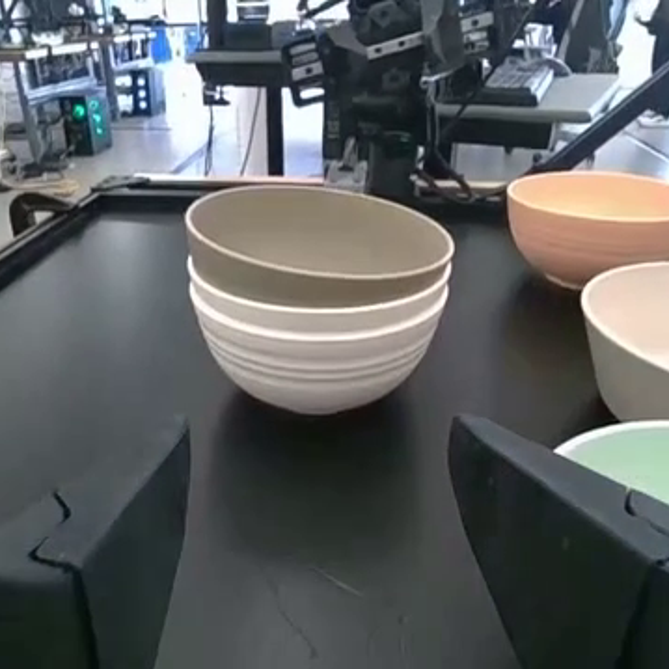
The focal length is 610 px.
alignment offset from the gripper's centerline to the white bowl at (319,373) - Right by 0.017 metres and down by 0.069 metres.
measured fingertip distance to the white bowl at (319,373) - 0.209 metres.
